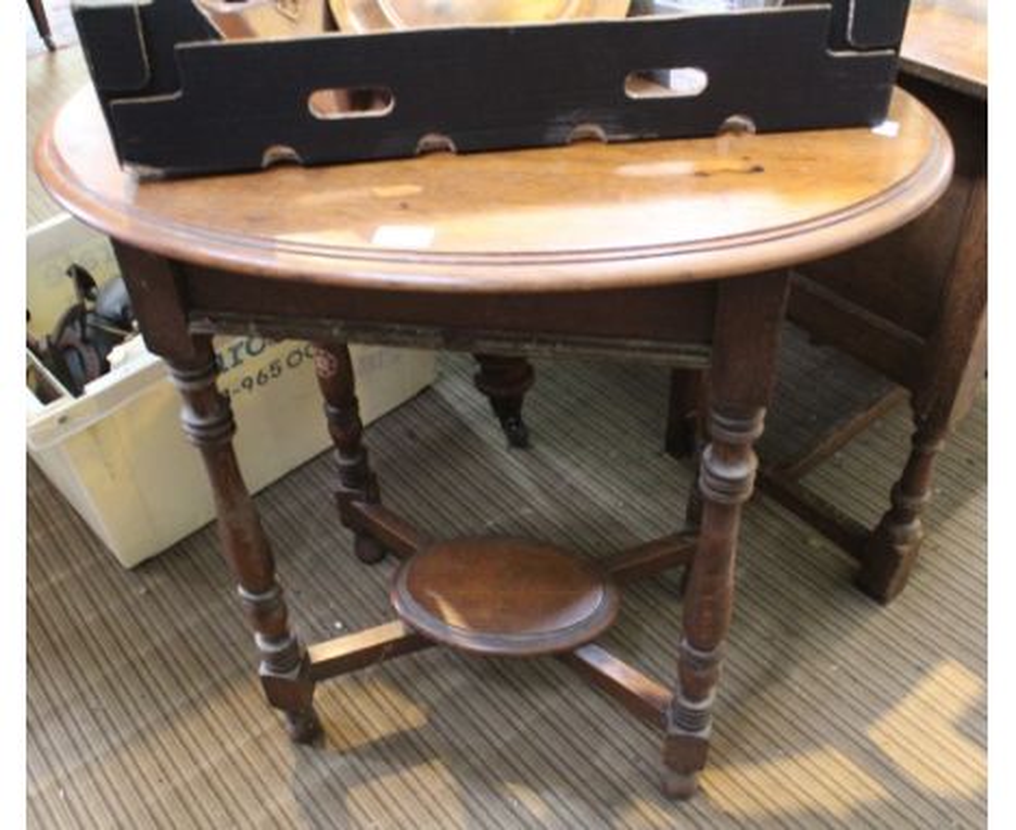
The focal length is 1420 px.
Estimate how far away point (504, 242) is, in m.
1.294
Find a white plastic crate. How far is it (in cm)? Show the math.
Position in the image: (144, 411)
Edge pixels: (31, 407), (426, 385)
Span in the image = √((426 − 31)² + (407 − 385)²) = 396 px
True span ≈ 59.9 cm
Distance from the camera = focal length × true span / span in the image = 1420 × 59.9 / 396 = 214.8 cm
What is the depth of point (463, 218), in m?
1.328
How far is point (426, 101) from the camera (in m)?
1.384
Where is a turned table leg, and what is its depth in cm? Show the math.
Position in the image: (719, 513)
Edge pixels: (680, 796), (758, 279)
Span in the image = √((758 − 680)² + (796 − 279)²) = 523 px
True span ≈ 54.5 cm
Distance from the camera = focal length × true span / span in the image = 1420 × 54.5 / 523 = 148.0 cm
